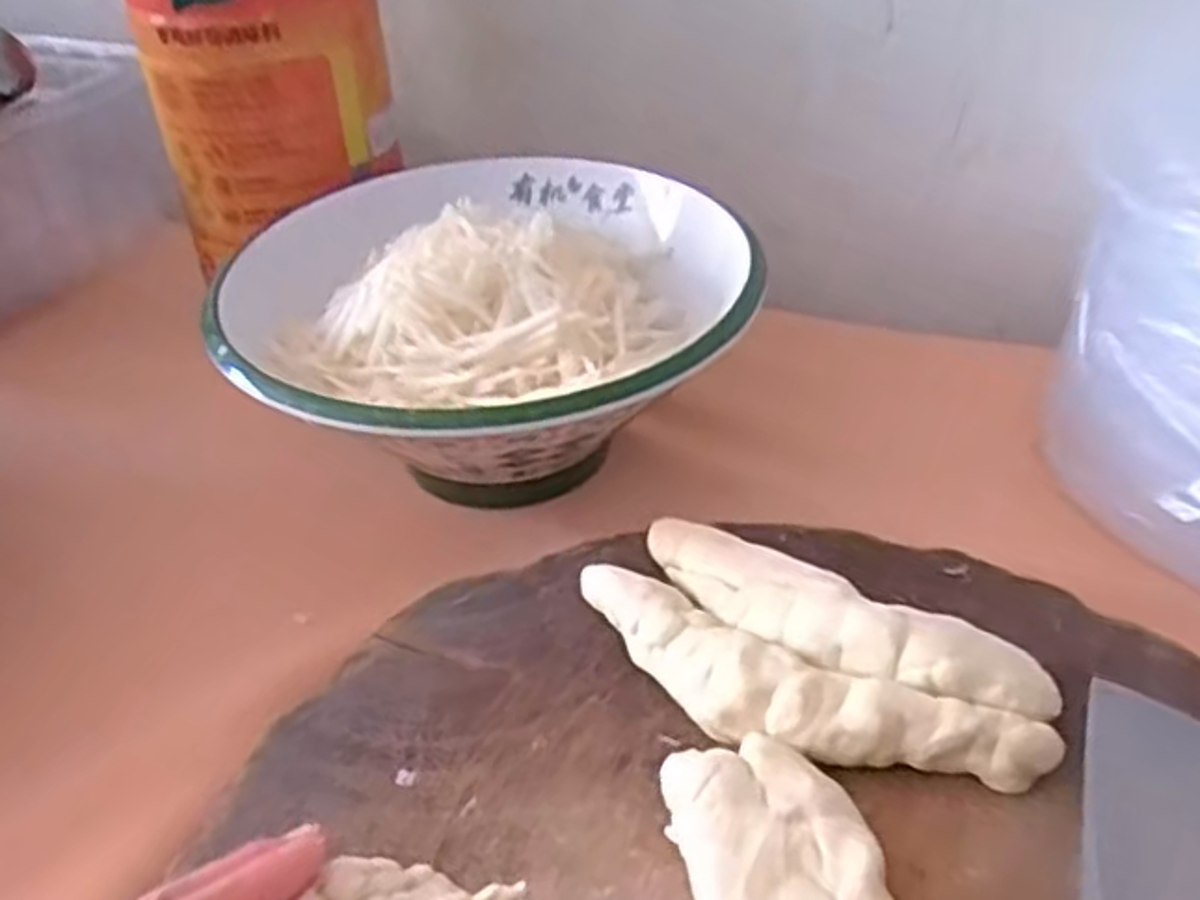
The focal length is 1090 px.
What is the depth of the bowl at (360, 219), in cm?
49.7
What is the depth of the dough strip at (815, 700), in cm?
34.1
